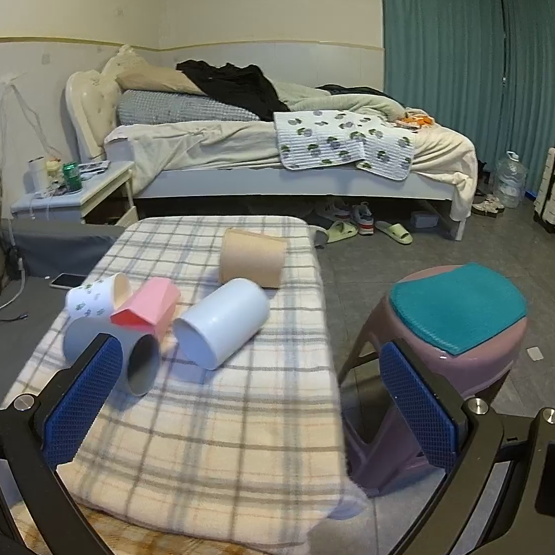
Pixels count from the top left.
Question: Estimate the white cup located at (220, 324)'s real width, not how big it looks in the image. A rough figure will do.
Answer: Around 7 cm

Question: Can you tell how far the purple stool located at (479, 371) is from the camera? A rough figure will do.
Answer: Around 36 cm

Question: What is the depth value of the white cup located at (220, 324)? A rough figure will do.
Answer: Around 31 cm

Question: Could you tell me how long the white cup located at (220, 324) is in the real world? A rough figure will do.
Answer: Around 12 cm

